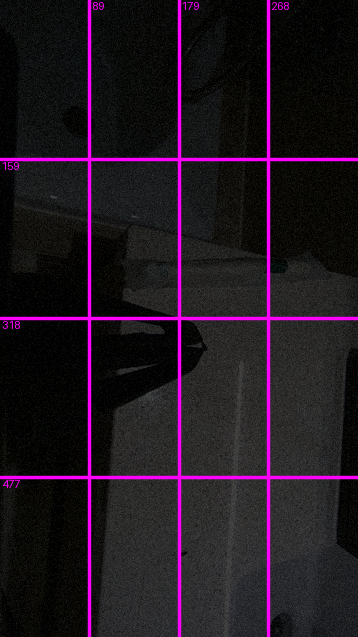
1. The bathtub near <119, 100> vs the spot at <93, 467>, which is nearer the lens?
the spot at <93, 467>
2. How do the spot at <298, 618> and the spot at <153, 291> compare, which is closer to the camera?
the spot at <153, 291>
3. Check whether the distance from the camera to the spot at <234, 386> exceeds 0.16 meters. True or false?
true
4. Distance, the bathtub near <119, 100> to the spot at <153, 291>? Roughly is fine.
0.80 meters
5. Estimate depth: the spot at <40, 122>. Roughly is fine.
0.82 meters
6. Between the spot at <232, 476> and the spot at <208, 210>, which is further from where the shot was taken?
the spot at <208, 210>
